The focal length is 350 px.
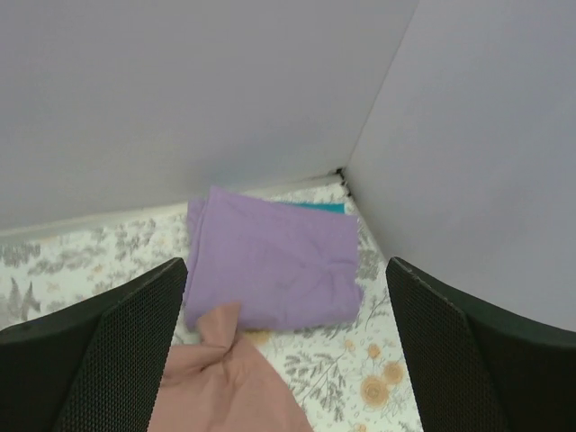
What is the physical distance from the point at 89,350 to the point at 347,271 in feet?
1.549

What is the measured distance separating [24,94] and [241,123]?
26.8 centimetres

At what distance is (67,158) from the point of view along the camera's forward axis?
47.7cm

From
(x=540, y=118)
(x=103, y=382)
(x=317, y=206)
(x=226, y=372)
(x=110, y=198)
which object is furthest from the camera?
(x=317, y=206)

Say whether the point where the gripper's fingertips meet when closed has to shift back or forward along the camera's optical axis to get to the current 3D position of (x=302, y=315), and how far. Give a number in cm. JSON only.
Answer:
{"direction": "forward", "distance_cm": 34.2}

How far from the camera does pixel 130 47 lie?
39.1cm

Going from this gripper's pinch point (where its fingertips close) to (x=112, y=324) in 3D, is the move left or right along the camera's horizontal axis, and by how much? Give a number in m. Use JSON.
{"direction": "left", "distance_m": 0.043}

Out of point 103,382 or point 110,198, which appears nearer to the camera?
point 103,382

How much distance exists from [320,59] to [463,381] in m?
0.484

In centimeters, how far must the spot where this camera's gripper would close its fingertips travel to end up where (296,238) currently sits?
40.4

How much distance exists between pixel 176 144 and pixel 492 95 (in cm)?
41.9

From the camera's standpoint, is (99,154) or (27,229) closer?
(99,154)

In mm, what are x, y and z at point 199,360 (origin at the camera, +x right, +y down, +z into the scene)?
(-113, 179, 448)

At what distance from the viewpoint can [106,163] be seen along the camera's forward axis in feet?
1.664

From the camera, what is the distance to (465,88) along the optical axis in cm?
42.8

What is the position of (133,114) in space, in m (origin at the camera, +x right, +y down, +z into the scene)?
(-0.203, -0.138, 0.460)

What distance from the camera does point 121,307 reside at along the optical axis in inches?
3.68

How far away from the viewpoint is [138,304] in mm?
102

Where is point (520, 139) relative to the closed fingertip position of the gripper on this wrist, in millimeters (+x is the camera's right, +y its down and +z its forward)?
(252, -107, 228)

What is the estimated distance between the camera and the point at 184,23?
0.390m

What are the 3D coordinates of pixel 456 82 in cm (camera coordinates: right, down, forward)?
(21.1, -17.2, 43.9)

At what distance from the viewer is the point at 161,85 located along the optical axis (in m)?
0.440

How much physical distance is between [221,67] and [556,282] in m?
0.460

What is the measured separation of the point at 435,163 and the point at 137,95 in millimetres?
410

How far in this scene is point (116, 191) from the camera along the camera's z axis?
55.7 cm

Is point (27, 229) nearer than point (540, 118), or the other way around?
point (540, 118)

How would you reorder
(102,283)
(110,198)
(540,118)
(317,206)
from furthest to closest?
(317,206) > (110,198) > (102,283) > (540,118)
